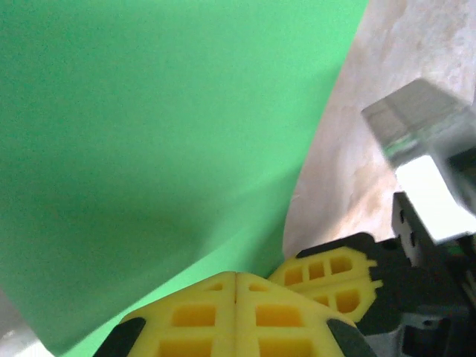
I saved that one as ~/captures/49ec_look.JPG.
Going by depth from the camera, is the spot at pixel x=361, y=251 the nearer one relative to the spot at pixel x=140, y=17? No
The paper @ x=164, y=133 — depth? 9.7cm
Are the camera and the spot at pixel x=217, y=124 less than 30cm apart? Yes
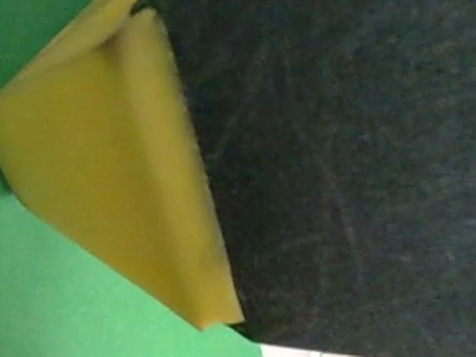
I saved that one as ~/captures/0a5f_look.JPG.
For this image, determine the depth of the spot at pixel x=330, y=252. 6.3cm
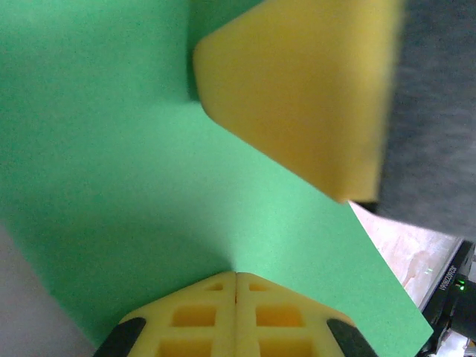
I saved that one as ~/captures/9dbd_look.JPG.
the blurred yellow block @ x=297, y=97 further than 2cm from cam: Yes
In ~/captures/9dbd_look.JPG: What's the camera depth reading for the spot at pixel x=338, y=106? 3.7cm
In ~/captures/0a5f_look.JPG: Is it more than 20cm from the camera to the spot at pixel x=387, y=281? No
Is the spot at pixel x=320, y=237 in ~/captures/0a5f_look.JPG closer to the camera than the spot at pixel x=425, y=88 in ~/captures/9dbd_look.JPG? No
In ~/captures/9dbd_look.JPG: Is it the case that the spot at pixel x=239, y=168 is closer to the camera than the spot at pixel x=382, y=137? No
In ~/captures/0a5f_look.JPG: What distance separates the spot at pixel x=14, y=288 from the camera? 9.0cm
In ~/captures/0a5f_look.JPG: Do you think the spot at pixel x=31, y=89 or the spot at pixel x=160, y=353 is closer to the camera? The spot at pixel x=31, y=89
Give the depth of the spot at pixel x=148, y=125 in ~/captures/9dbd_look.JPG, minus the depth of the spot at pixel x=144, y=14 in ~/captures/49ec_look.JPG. -2.1cm
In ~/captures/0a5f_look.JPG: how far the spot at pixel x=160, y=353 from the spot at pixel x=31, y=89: 6.0cm
